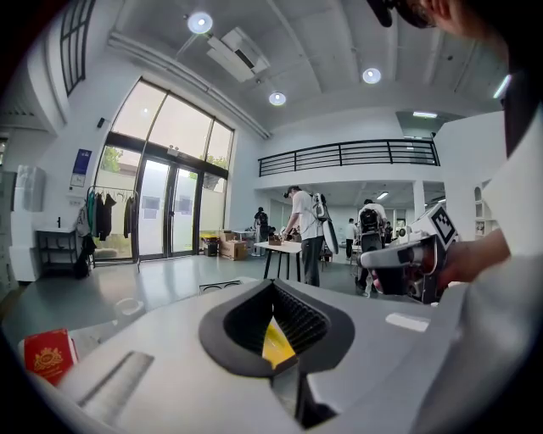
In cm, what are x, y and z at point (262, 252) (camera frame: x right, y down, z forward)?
(-27.1, 115.5, 403.1)

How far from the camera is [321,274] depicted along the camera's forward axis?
2587 mm

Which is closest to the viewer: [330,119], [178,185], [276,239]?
[276,239]

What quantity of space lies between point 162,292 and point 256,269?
1.904 meters

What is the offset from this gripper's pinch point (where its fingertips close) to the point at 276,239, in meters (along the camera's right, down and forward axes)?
(0.071, 0.299, 1.821)

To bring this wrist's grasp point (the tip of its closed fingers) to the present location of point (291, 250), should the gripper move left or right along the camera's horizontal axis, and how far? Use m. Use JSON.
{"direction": "right", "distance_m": 0.256}

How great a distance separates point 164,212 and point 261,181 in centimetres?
332.2

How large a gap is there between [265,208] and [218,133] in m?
3.415

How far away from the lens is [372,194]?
4442 mm

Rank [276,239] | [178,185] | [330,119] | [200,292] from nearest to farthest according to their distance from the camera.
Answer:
1. [200,292]
2. [276,239]
3. [178,185]
4. [330,119]

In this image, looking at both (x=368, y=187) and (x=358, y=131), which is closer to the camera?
(x=358, y=131)

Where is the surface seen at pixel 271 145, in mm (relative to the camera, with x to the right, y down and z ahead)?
(3, -2884, 4792)

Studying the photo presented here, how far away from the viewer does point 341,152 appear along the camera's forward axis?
3.401m

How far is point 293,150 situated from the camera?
4238mm

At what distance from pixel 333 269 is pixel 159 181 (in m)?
4.697

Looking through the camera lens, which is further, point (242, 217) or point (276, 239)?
point (242, 217)

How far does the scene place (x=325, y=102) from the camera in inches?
136.76

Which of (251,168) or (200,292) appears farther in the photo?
(251,168)

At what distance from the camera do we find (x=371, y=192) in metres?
4.278

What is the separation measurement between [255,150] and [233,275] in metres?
4.555

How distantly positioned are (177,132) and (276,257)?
14.758 ft

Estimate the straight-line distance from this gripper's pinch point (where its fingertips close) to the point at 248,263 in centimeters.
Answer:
330.1

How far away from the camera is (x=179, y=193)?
285.1 cm

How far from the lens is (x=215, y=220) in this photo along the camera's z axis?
3816 mm

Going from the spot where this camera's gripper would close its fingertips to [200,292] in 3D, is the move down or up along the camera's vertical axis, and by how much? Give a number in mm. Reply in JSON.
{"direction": "down", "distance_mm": 254}

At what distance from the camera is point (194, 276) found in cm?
202.6

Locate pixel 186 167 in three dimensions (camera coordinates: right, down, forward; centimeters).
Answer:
(-223.9, -130.1, 290.8)
